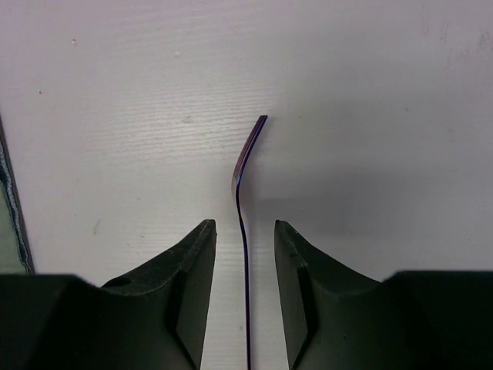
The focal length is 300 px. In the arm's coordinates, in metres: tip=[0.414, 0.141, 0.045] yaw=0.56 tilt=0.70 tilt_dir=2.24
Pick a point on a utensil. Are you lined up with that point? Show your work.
Utensil: at (236, 183)
Where the gripper would land if it went straight down: (251, 206)
Gap right in the image ≈ -0.008 m
Gap up in the image ≈ 0.015 m
Image right, in the arm's axes = (cos(yaw), sin(yaw)) = (cos(0.56), sin(0.56)) = (0.847, 0.531)
Image up, in the arm's axes = (-sin(yaw), cos(yaw)) = (-0.531, 0.847)
Move = gap right × image right + gap up × image up = -0.008 × (0.847, 0.531) + 0.015 × (-0.531, 0.847) = (-0.015, 0.008) m
New position = tip + move = (0.414, 0.141) + (-0.015, 0.008) = (0.399, 0.149) m
Length of the move = √((-0.015)² + 0.008²) = 0.017 m
Lined up (within 0.02 m)? 0.017 < 0.02, so yes
